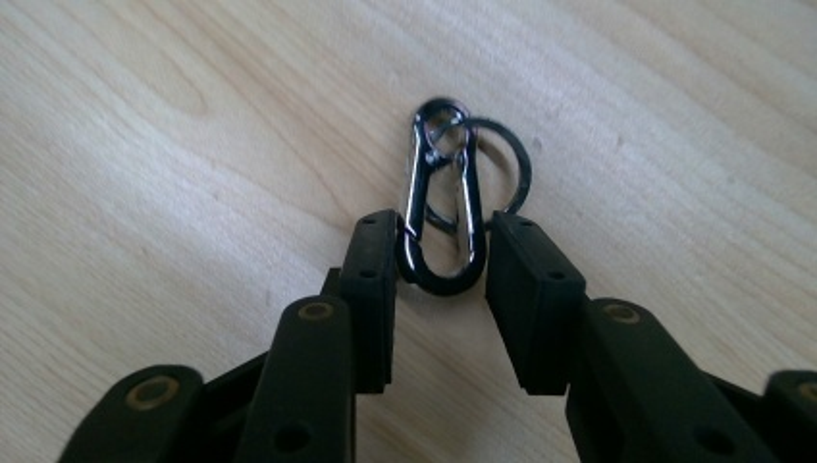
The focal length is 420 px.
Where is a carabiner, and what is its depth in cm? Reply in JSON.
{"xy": [430, 161], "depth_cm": 9.5}
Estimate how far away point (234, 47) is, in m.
0.108
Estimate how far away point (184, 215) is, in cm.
11.1
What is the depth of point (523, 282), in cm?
7.3
